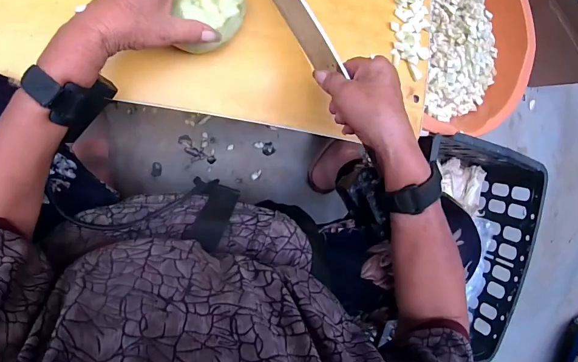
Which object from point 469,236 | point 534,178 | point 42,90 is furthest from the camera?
point 534,178

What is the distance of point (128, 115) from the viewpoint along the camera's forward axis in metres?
0.665

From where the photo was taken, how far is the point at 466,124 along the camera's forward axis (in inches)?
27.63

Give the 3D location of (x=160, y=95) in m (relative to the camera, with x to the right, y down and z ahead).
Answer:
(-0.145, -0.098, 0.401)

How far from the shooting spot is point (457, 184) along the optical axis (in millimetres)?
823

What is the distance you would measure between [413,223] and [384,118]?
0.098m

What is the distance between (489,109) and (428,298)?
0.578 meters

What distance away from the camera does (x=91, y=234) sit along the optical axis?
0.328m

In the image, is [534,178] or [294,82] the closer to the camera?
[294,82]

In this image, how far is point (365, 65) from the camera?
13.32 inches

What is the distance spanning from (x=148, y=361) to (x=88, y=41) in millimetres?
235

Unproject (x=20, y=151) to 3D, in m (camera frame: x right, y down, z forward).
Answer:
(-0.200, -0.022, 0.228)

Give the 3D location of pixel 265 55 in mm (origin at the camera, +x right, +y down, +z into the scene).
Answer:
(-24, -147, 424)

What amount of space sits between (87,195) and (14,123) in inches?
6.12

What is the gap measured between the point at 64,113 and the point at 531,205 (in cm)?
87.9

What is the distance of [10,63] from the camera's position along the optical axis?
1.092 feet

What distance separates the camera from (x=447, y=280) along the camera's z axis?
338mm

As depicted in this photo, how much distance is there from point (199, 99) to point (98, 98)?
13.2 centimetres

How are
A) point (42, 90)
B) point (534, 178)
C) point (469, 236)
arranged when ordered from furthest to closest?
1. point (534, 178)
2. point (469, 236)
3. point (42, 90)

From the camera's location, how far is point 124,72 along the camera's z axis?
0.386 meters

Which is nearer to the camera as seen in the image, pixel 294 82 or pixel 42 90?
pixel 42 90

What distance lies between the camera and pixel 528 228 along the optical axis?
0.719 metres
